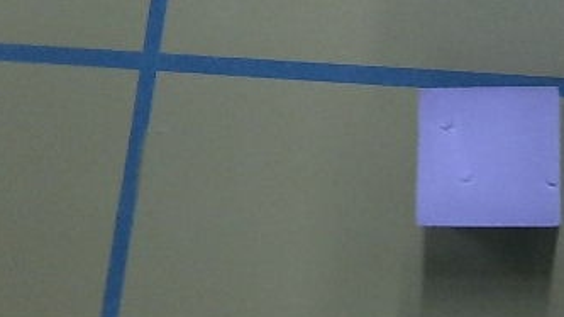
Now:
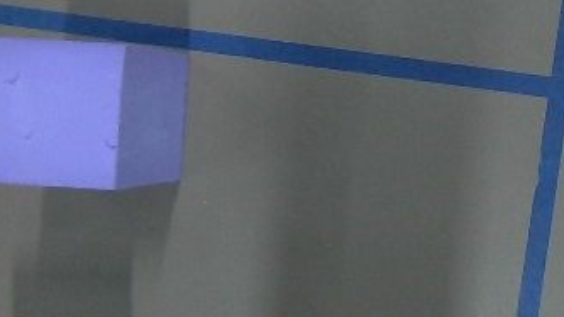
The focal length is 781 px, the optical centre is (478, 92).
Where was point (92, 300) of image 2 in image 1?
out of view
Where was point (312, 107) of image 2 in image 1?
out of view
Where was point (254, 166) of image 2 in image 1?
out of view
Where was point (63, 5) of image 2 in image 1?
[438, 63]
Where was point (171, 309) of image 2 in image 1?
out of view
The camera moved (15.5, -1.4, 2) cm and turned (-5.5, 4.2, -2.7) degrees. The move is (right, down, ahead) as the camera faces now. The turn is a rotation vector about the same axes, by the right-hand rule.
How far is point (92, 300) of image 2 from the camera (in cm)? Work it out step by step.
Same point in image 1: out of view, so can't triangulate
Depth ≈ 38.0 cm
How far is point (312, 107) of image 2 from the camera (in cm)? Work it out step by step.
Same point in image 1: out of view, so can't triangulate
Depth ≈ 37.7 cm
